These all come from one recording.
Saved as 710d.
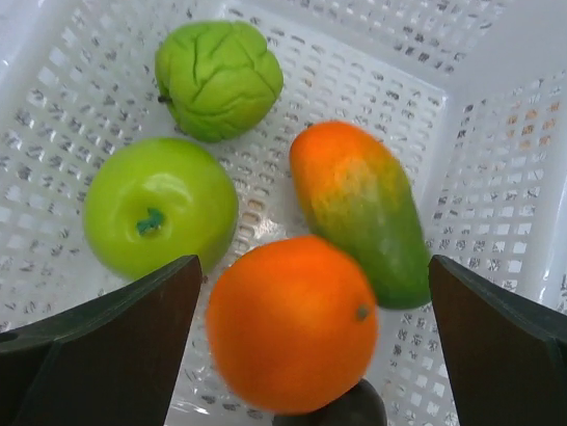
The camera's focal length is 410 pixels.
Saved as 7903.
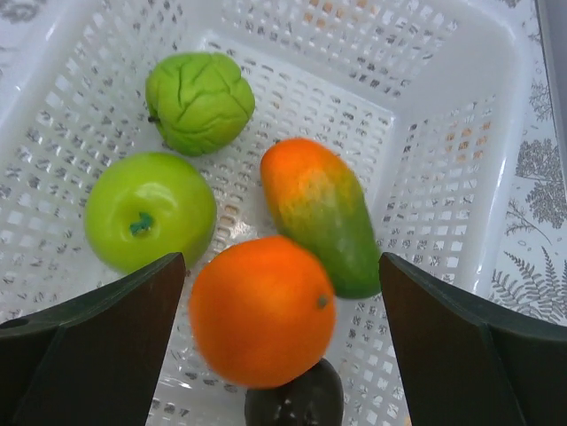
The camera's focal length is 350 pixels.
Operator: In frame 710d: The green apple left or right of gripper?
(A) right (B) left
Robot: (B) left
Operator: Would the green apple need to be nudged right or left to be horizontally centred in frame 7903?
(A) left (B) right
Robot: (B) right
